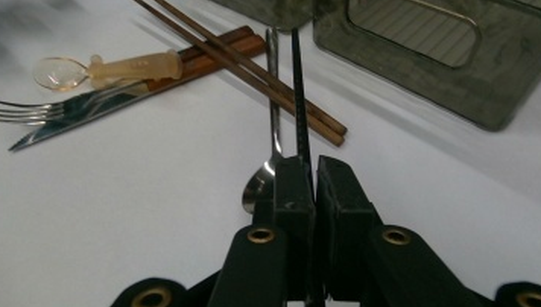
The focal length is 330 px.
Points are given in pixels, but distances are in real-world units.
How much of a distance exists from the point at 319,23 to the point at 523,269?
0.193 metres

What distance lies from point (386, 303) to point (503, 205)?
14.7cm

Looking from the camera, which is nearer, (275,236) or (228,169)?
(275,236)

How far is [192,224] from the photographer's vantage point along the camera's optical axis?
7.34 inches

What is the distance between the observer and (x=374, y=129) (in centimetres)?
21.0

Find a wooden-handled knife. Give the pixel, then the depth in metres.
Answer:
[84,119], 0.244 metres

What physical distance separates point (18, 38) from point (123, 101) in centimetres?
18.6

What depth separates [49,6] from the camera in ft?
1.212

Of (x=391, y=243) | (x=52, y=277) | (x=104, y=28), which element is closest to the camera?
(x=391, y=243)

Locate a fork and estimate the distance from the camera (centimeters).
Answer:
(31,113), 26.5 centimeters

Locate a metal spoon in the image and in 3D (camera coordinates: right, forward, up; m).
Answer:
(272,105), at (0.002, 0.231, 0.033)

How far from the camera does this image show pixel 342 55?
24.6cm

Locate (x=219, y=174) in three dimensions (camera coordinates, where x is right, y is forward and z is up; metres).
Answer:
(-0.031, 0.205, -0.013)

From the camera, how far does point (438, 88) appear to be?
202 mm

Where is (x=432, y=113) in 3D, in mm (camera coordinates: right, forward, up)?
(104, 211, 26)

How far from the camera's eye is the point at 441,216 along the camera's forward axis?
0.561 feet

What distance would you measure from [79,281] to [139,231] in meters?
0.038

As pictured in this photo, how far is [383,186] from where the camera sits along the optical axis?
185mm

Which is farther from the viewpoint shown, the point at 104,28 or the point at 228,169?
the point at 104,28

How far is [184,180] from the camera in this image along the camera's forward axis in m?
0.206

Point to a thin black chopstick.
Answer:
(297, 82)
